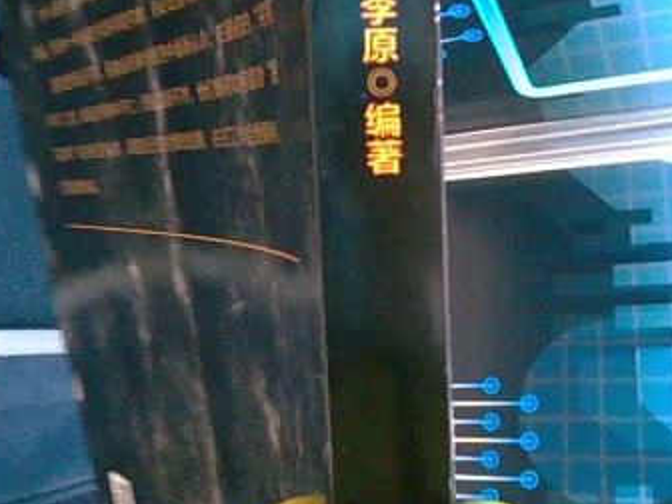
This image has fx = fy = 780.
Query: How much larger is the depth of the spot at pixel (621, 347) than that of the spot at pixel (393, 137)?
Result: about 670 millimetres
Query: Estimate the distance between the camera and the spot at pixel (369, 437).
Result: about 80 millimetres
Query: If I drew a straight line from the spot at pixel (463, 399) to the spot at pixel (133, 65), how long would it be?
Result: about 708 millimetres
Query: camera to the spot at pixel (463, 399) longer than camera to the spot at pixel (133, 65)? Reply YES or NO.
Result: YES
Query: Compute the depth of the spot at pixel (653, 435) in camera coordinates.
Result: about 707 millimetres
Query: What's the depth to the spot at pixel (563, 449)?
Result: about 738 millimetres
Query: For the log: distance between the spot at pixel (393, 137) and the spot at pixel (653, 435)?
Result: about 720 millimetres
